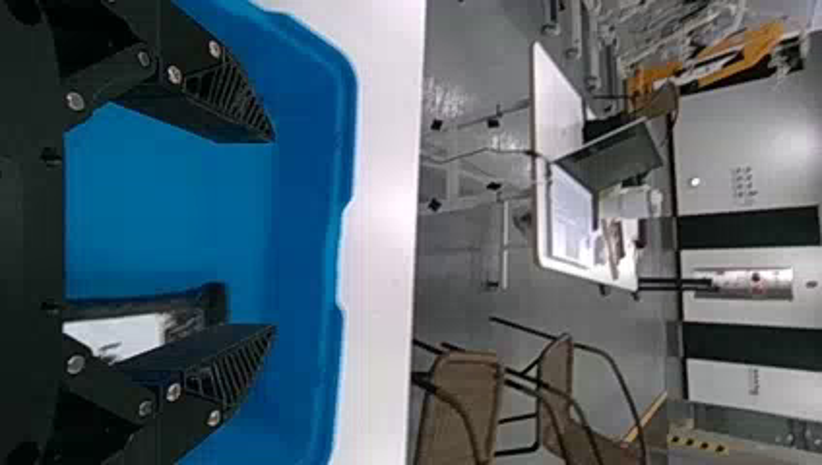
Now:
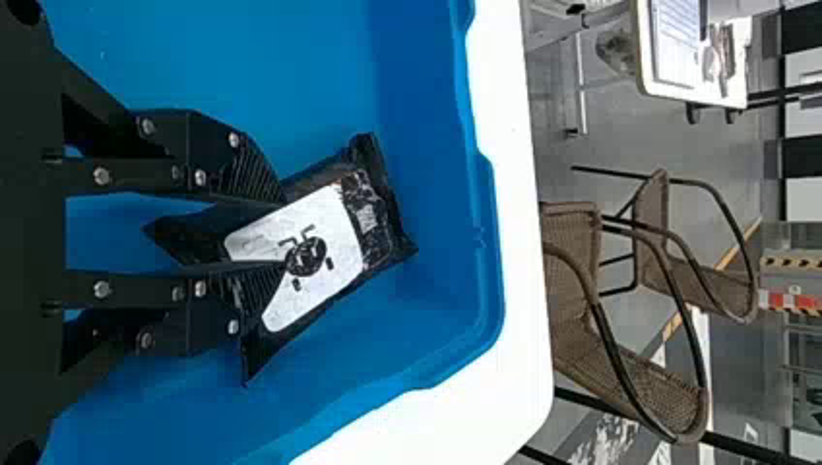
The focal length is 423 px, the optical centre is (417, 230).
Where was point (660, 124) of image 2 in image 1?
[574, 292]
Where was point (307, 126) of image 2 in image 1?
[192, 257]
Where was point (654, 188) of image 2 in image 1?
[559, 350]
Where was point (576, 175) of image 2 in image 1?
[493, 326]
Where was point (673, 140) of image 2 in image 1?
[586, 307]
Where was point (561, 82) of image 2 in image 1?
[488, 240]
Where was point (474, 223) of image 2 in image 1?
[317, 364]
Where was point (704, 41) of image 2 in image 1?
[596, 231]
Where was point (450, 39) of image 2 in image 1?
[328, 211]
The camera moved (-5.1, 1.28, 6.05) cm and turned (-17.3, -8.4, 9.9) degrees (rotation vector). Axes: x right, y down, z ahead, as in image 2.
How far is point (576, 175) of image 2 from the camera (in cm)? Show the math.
Same point in image 1: (493, 326)
Lens distortion: small
Corrected for the turn = (493, 326) rotated by (17.3, 8.4, -9.9) degrees = (562, 178)
Parallax in x = 562 - 576 = -14 px
Pixels from centre = 562 - 417 = 145 px
Depth = (focal length × move right - pixels from centre × move ahead) / parallax = (423 × (-5.1) - 145 × 6.05) / (-14) = (-2157.3 - 877.25) / (-14) = -3034.55 / (-14) = 216.8 cm
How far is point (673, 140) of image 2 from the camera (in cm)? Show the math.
Same point in image 1: (586, 307)
Lens distortion: small
Corrected for the turn = (586, 307) rotated by (17.3, 8.4, -9.9) degrees = (664, 141)
Parallax in x = 664 - 673 = -9 px, too small to triangulate
Depth ≈ 335.8 cm
